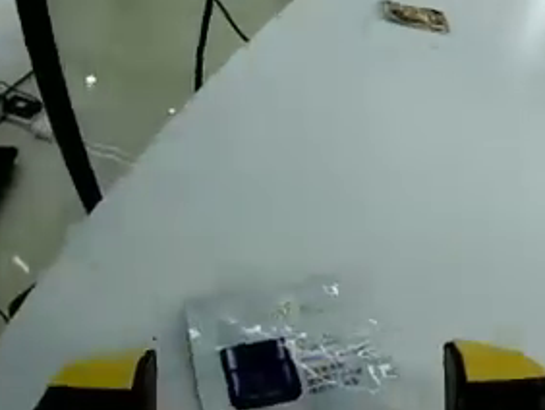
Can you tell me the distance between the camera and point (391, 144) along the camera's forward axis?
205mm

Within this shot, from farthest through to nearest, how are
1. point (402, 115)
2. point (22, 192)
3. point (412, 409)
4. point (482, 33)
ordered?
1. point (22, 192)
2. point (482, 33)
3. point (402, 115)
4. point (412, 409)

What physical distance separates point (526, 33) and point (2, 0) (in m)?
1.66

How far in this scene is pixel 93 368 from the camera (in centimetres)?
9.4

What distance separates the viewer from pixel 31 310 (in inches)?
5.07

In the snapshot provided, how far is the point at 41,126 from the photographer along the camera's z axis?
4.067 ft

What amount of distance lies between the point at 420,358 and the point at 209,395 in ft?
0.23

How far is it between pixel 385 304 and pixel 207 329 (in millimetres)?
63

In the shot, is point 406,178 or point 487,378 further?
point 406,178

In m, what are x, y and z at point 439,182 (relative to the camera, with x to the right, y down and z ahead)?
(0.081, -0.010, 0.187)

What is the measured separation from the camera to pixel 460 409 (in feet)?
0.25

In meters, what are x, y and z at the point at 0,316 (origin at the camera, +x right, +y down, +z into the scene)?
(-0.656, 0.283, 0.805)

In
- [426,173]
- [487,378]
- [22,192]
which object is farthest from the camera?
[22,192]

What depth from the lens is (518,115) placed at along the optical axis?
23.7 centimetres

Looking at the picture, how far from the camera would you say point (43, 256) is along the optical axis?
936 mm

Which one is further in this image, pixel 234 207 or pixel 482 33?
pixel 482 33

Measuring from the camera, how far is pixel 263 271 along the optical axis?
5.88 inches

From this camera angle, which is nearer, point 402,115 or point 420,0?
point 402,115

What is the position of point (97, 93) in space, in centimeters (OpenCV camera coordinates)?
(-68.5, -41.6, 144.3)

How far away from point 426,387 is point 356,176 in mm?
101

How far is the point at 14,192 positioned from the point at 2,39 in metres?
0.70

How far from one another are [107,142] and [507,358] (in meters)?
1.34

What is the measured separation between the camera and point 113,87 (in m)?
1.47
